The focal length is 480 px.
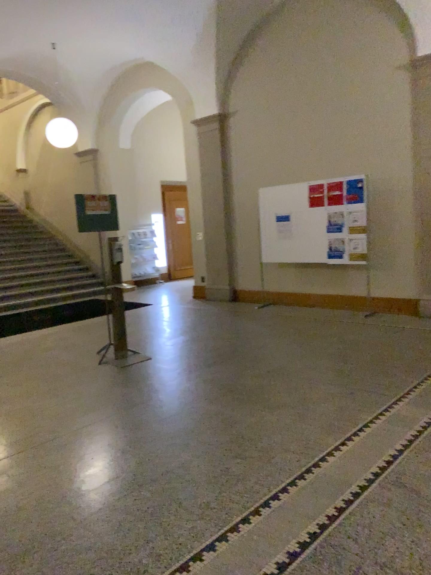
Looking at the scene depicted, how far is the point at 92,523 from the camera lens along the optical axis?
2.30m

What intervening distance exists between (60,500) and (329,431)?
66.0 inches

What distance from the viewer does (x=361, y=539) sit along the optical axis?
207cm

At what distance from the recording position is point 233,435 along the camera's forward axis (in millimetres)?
3154

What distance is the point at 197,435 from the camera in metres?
3.19

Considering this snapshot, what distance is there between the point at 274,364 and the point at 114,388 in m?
1.53

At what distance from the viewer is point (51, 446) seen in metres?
3.16

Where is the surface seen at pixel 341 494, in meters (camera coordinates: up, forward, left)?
(-1.07, 2.41, -0.64)

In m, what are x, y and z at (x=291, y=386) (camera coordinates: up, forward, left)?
(-0.88, 4.01, -0.65)

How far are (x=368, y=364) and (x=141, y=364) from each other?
7.30 ft

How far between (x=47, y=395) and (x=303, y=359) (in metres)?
2.41

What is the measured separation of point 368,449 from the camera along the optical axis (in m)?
2.79

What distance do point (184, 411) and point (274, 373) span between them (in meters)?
1.10

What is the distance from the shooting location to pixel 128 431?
3.32 metres

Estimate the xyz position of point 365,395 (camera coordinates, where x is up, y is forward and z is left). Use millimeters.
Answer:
(-872, 3662, -1157)

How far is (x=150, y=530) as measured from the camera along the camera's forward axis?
7.27 ft

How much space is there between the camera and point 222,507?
2.36 metres
